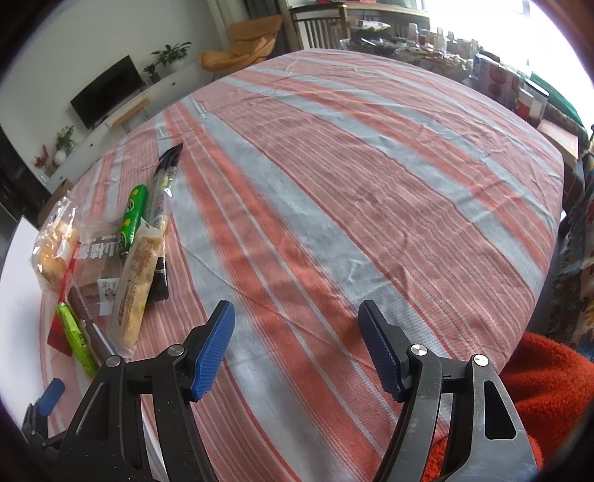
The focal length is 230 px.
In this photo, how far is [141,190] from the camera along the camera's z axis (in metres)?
0.207

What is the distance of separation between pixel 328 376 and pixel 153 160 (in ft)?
1.130

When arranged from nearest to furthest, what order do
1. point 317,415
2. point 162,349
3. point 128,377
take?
point 128,377 < point 317,415 < point 162,349

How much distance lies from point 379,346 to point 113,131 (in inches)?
115.29

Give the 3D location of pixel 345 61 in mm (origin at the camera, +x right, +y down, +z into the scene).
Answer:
(112, -396, 368)

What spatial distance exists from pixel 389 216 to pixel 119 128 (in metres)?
2.865

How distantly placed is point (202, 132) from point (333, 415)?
1.138ft

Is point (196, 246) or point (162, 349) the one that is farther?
point (196, 246)

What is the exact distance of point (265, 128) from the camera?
24.5 cm

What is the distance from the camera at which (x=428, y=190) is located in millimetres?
153

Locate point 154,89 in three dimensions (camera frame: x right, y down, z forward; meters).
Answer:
(-1.526, -1.709, 1.729)

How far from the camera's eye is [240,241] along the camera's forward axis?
163 millimetres

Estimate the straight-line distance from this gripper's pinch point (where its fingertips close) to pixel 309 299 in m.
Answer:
0.010

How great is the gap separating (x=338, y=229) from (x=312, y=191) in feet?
0.140

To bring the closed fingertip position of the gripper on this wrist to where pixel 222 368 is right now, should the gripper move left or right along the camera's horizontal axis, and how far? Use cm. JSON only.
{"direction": "left", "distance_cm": 4.3}

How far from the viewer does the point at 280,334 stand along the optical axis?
0.123 meters

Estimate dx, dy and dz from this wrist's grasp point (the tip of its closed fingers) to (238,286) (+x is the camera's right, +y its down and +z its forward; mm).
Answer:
(-37, -10, 15)

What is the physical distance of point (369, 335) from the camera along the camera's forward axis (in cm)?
9.6

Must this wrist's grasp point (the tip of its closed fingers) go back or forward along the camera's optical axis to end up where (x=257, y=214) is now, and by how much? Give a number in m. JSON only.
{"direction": "forward", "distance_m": 0.045}

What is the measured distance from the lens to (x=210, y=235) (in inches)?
6.78

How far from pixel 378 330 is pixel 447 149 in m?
0.196

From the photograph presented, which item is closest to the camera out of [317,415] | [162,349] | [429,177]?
[317,415]

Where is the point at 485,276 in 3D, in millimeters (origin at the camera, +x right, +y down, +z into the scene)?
(125, 21, 110)

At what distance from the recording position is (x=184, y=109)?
0.378 metres

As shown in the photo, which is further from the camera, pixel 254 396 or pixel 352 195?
pixel 352 195

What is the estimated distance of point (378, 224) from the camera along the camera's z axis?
148mm
